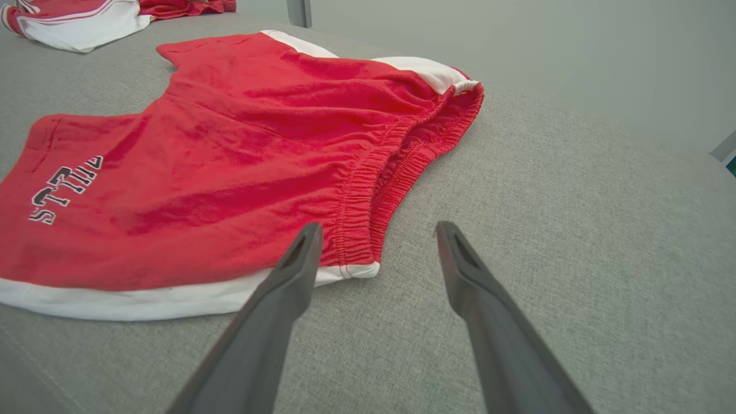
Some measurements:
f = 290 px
Measure the straight-line distance from the point at (367, 333) to the point at (647, 217).
Options: 229 millimeters | 157 millimeters | 334 millimeters
229 millimeters
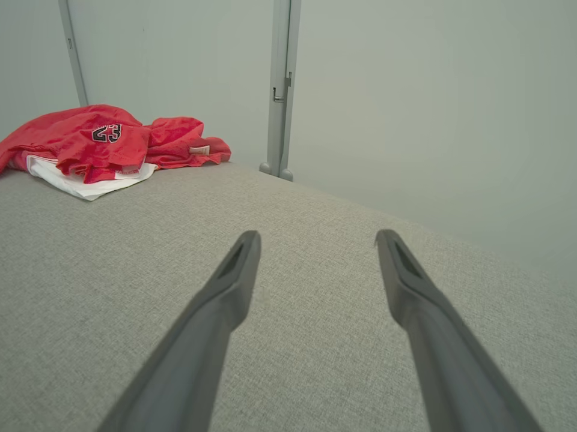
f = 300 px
Measure the straight-line distance from the point at (555, 299) to the point at (401, 387).
Options: 221 millimeters | 146 millimeters | 96 millimeters
221 millimeters
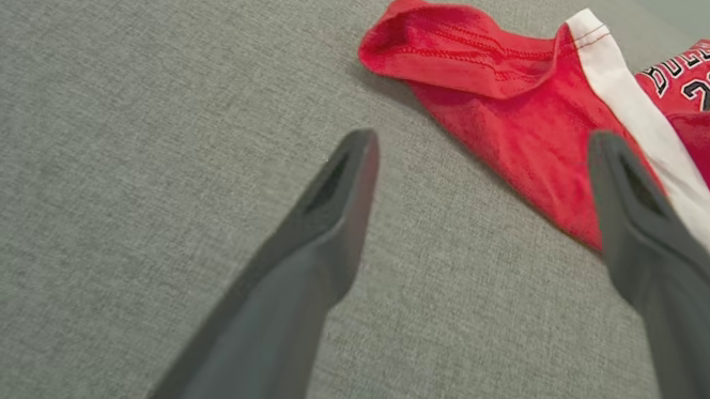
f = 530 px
Measure the straight-line distance from the point at (127, 43) to the point at (70, 40). In millimetres, please.
17 millimeters
